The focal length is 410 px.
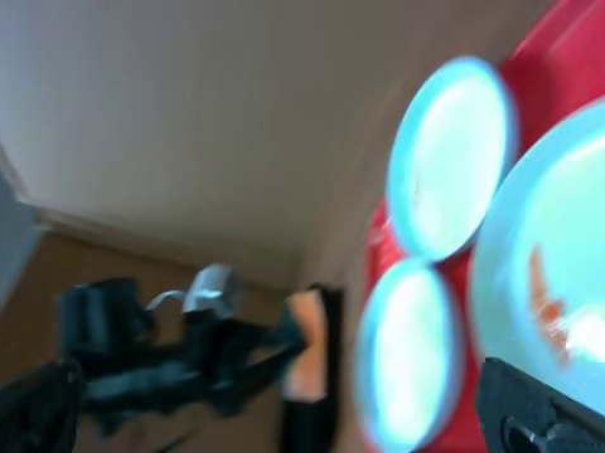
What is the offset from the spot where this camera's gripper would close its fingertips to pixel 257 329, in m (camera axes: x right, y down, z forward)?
(-0.036, 0.060, 0.281)

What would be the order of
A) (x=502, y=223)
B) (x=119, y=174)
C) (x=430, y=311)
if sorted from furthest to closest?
(x=119, y=174), (x=430, y=311), (x=502, y=223)

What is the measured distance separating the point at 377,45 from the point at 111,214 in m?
0.86

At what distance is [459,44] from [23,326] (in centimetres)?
97.7

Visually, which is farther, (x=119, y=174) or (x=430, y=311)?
(x=119, y=174)

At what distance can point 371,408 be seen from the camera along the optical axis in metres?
0.47

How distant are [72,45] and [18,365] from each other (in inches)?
25.20

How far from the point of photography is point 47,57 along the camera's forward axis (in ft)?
2.23

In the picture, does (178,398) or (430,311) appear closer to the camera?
(178,398)

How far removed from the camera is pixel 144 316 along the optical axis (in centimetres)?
37.7

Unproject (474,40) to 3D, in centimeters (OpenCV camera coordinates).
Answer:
(18.4, -20.0, 44.6)

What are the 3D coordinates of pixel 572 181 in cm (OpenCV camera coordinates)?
(17.3, -2.9, 27.0)

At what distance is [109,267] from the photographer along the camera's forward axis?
3.401 feet

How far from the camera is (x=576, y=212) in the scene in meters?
0.27

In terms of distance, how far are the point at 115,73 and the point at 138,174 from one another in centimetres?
29.9

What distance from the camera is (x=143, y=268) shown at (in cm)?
107.7

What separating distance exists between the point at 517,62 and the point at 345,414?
47.1 cm

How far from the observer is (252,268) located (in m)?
1.15

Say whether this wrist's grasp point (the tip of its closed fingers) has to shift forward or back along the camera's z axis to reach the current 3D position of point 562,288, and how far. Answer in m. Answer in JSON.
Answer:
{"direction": "forward", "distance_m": 0.167}

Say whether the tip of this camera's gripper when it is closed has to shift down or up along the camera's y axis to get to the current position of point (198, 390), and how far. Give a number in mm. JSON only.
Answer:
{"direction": "down", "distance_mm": 104}

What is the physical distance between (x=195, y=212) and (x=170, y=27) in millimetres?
514

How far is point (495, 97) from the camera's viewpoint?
351 millimetres

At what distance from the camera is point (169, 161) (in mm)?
893

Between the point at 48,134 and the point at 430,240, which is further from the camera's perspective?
the point at 48,134

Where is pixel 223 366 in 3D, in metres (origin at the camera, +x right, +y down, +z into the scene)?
(-0.066, 0.118, 0.339)

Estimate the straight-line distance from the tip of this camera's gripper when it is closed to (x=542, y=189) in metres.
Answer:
0.26

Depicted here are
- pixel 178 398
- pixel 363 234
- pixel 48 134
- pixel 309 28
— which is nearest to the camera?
pixel 178 398
